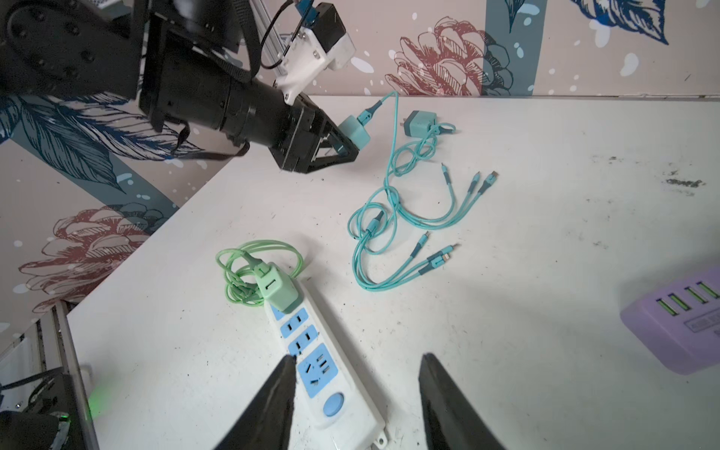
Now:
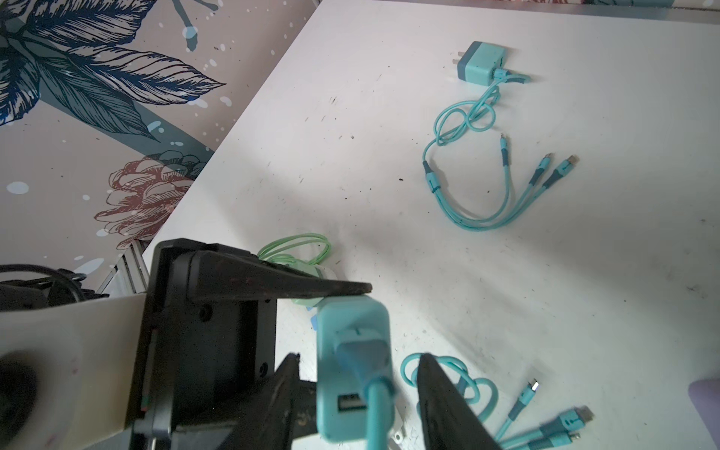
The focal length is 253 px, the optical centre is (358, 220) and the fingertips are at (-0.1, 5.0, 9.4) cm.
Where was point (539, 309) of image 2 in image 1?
[494, 282]
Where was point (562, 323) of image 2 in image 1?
[515, 288]
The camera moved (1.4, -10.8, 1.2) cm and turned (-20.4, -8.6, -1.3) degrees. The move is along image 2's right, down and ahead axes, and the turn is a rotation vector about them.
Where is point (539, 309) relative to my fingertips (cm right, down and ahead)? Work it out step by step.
Match in image 1: (494, 282)
Lens distortion: small
Without the rotation = (494, 282) rotated by (20.4, 8.6, 1.3) degrees = (543, 196)
Shift in y = 196 - 309 = -113 px
Pixels from centre = 196 - 220 = -24 px
Depth = (focal length * move down - pixels from centre * move ahead) / shift = (253 * (-10.8) - (-24) * 1.2) / (-113) = (-2732.4 - (-28.8)) / (-113) = -2703.6 / (-113) = 23.9 cm
Right of the camera ≈ 17.1 cm
Down from the camera ≈ 7.9 cm
Offset = (right, down, depth) - fingertips = (17.1, 7.9, 23.9) - (-0.1, 5.0, 9.4) = (17.2, 2.9, 14.5) cm
Would the fingertips close on that exact spot? no
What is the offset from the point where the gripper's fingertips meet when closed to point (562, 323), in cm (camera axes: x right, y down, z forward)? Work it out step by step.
Match in image 1: (515, 288)
Lens distortion: small
Without the rotation = (515, 288) rotated by (20.4, 8.6, 1.3) degrees = (566, 203)
Shift in y = 203 - 323 = -120 px
Pixels from centre = 203 - 220 = -17 px
Depth = (focal length * move down - pixels from centre * move ahead) / shift = (253 * (-10.8) - (-17) * 1.2) / (-120) = (-2732.4 - (-20.4)) / (-120) = -2712 / (-120) = 22.6 cm
Right of the camera ≈ 18.3 cm
Down from the camera ≈ 8.6 cm
Offset = (right, down, depth) - fingertips = (18.3, 8.6, 22.6) - (-0.1, 5.0, 9.4) = (18.4, 3.6, 13.2) cm
Would the fingertips close on that exact spot? no
